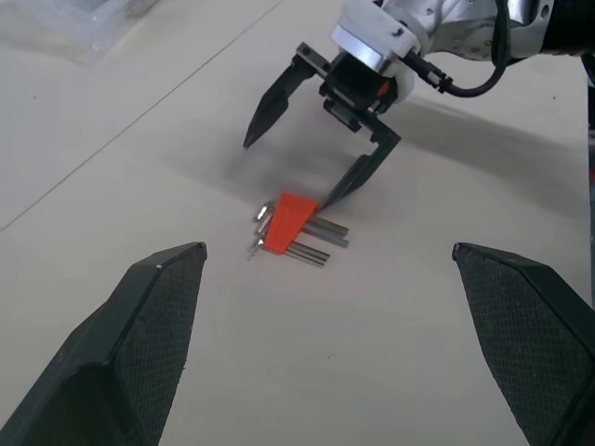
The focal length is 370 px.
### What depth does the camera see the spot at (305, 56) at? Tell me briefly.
0.256m or so.

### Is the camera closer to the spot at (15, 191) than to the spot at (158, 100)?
yes

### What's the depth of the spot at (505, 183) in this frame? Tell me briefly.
Around 0.301m.

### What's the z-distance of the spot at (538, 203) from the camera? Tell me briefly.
It's about 0.290m away.

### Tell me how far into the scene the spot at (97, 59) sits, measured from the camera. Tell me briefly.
0.414m, roughly.

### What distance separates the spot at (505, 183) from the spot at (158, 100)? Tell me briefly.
Around 0.332m, point to point.

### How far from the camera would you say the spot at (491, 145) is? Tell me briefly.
The camera is 0.331m from the spot at (491, 145).

